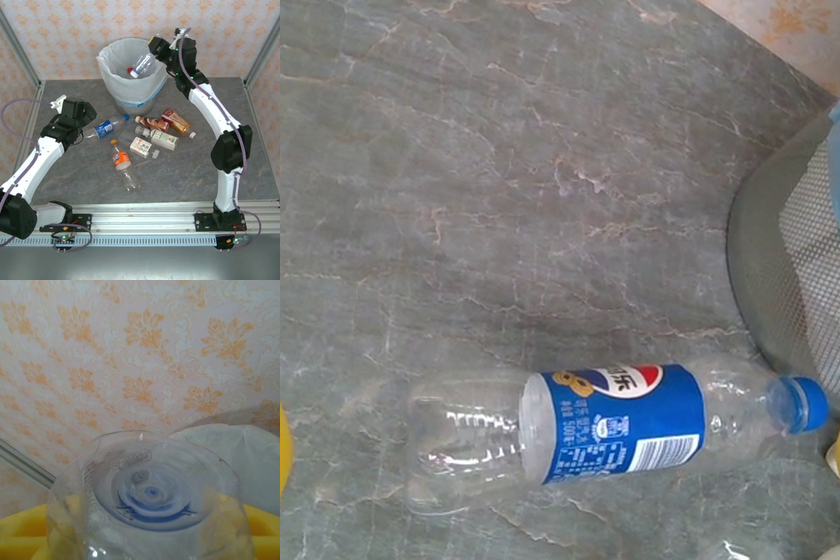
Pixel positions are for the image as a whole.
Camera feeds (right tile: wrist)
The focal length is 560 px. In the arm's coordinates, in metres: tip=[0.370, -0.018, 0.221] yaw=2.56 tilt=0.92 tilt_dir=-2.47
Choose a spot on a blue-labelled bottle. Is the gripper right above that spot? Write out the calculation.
Blue-labelled bottle: pixel (612, 426)
Spot straight below the gripper: (412, 449)
Offset right in the image ≈ 0.080 m
Offset up in the image ≈ 0.008 m
Image right, in the arm's axes = (cos(yaw), sin(yaw)) = (cos(2.56), sin(2.56)) = (-0.836, 0.549)
Image up, in the arm's axes = (-sin(yaw), cos(yaw)) = (-0.549, -0.836)
Move = offset right × image right + offset up × image up = 0.080 × (-0.836, 0.549) + 0.008 × (-0.549, -0.836) = (-0.071, 0.037) m
New position = tip + move = (0.370, -0.018) + (-0.071, 0.037) = (0.299, 0.019) m
Length of the move = √((-0.071)² + 0.037²) = 0.080 m
Lined up (within 0.02 m)? 0.080 ≥ 0.02, so no
